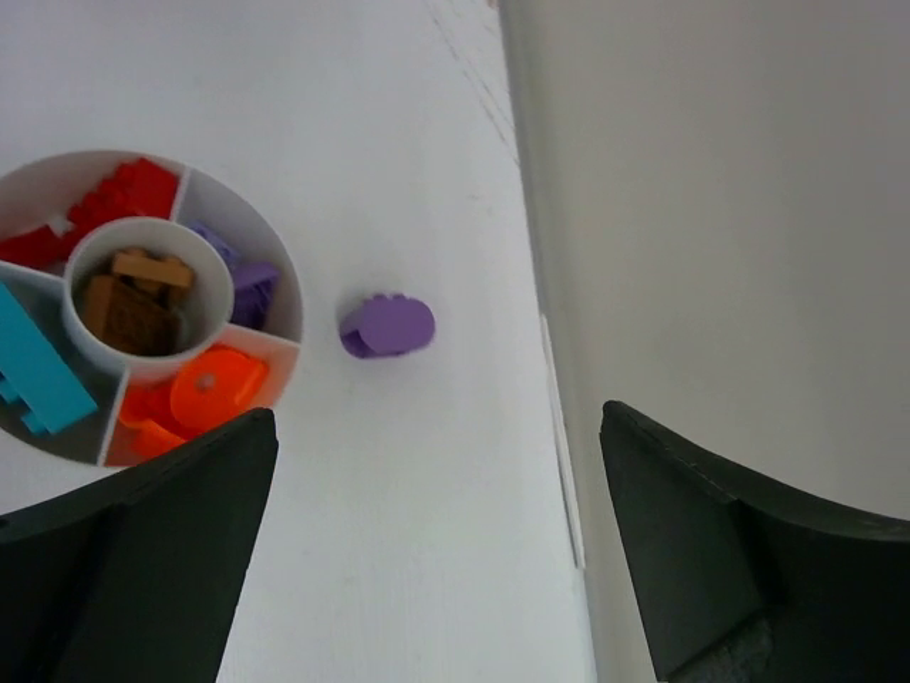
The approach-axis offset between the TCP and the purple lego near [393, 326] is 18.3 centimetres.
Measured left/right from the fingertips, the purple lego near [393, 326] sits 3.9 centimetres to the left.
